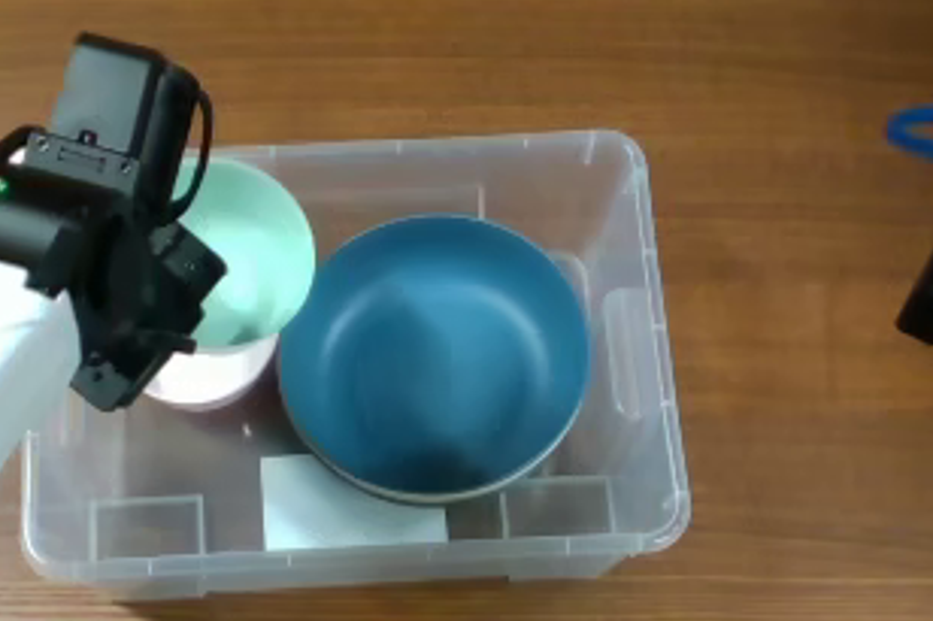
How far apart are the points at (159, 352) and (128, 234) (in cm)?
16.9
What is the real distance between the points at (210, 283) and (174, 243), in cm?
2.8
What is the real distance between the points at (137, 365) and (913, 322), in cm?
37.7
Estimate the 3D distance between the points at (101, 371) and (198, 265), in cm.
7.4
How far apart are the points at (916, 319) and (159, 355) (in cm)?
37.0
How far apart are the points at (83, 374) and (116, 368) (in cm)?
1.8
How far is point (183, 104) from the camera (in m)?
0.62
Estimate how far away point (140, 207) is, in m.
0.63
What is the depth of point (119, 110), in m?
0.59
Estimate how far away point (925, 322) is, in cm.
63.4
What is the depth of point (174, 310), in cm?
71.3
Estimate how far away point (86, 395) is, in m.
0.71
